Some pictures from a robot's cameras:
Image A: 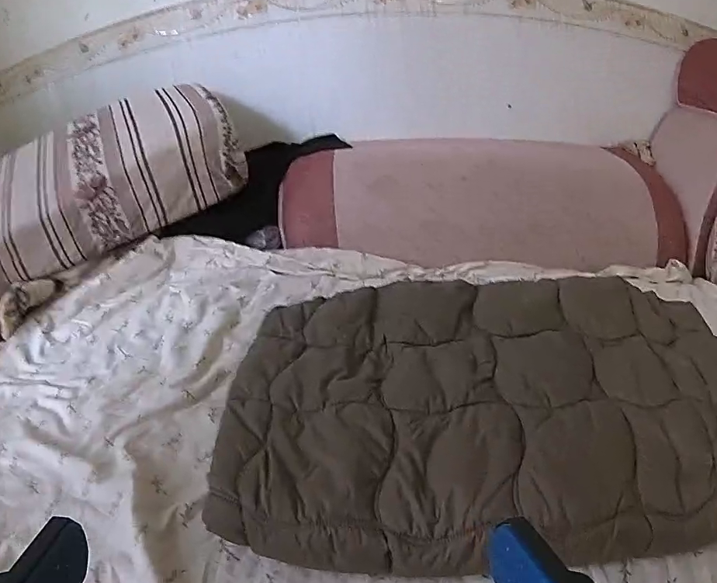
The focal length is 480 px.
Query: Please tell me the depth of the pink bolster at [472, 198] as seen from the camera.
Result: 32.4 inches
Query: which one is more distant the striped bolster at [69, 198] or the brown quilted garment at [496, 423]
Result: the striped bolster
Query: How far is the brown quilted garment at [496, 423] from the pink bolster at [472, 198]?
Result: 22.2 inches
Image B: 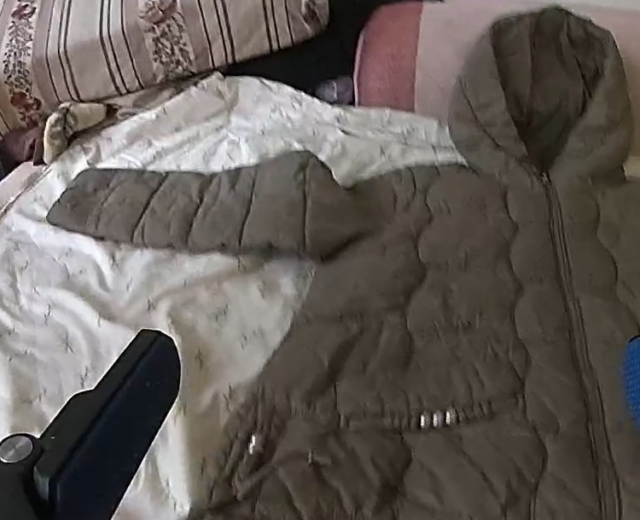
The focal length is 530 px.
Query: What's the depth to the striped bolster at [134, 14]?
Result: 29.6 inches
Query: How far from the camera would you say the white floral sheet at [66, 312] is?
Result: 19.9 inches
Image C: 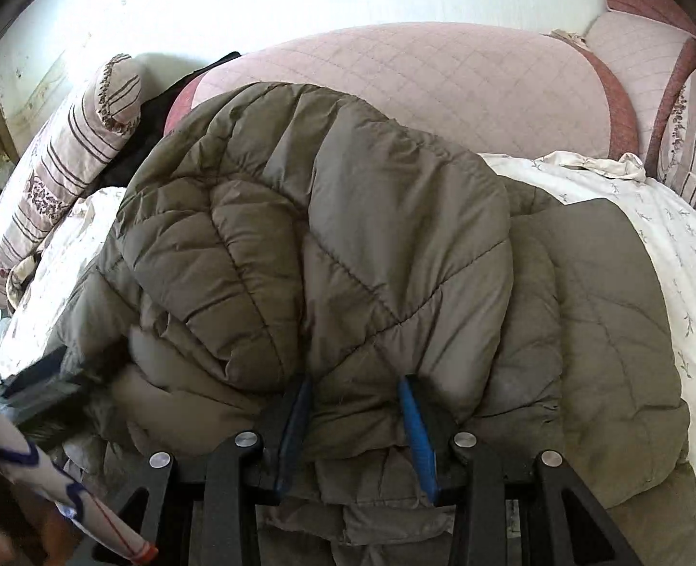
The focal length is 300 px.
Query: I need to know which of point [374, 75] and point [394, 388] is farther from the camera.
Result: point [374, 75]
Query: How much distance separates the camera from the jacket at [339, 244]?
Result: 4.9 inches
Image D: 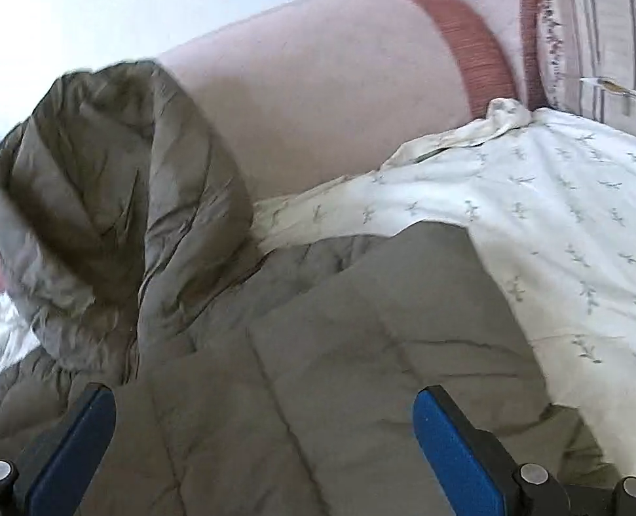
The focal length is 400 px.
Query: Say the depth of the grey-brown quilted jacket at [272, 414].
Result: 8.0 inches
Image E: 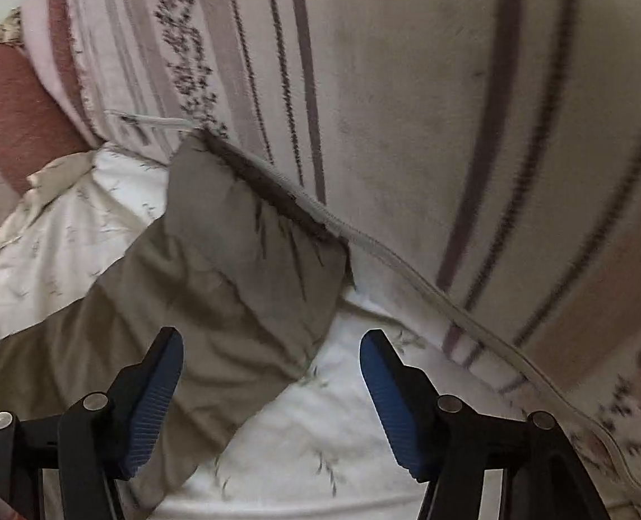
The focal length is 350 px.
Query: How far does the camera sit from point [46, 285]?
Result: 7.9 inches
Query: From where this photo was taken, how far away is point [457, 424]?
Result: 2.7 inches
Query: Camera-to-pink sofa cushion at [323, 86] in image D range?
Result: 16.9 inches
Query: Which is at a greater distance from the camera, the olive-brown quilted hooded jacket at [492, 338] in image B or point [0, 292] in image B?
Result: point [0, 292] in image B
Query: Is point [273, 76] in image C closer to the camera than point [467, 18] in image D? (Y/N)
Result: Y
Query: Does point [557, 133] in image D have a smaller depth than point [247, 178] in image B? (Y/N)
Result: Y
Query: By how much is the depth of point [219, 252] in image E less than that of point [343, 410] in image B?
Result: 7.9 inches
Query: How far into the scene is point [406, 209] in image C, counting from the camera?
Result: 4.7 inches
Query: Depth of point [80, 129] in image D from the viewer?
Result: 13.3 inches
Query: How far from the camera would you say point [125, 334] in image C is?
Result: 5.0 inches
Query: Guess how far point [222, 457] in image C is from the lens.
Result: 2.5 inches
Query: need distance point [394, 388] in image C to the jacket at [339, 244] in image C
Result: 2.5 inches
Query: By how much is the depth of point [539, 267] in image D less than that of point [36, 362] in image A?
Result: 12.5 inches
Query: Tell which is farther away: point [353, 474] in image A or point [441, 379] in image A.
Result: point [441, 379] in image A
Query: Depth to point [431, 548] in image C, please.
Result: 3.1 inches
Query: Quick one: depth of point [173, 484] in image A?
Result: 15.0 inches
